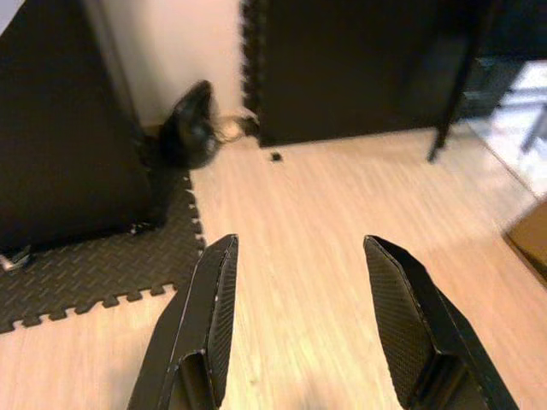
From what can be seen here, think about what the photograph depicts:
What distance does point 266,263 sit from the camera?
0.85 m

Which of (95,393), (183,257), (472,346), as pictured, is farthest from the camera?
(183,257)

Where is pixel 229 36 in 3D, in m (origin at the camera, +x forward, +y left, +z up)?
(0.914, 0.115, 0.433)

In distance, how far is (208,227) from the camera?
91.2 cm

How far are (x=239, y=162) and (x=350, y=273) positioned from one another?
1.570 feet

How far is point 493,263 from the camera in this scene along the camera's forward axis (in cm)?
89.1

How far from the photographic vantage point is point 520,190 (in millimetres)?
1068

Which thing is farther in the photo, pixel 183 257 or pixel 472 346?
pixel 183 257

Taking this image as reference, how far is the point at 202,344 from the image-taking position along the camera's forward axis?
0.07 metres

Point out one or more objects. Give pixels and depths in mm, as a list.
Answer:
- wood floor [299, 222]: 934 mm

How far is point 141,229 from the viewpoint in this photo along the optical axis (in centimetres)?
90.5

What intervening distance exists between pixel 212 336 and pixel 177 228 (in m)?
0.88

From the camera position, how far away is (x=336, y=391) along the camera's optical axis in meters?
0.67

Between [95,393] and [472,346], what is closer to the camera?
[472,346]

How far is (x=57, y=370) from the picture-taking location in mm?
698

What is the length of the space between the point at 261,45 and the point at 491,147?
0.87m

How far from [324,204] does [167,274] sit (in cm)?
45.4

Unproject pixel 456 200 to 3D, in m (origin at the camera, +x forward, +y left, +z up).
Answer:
(1.023, -0.542, 0.001)
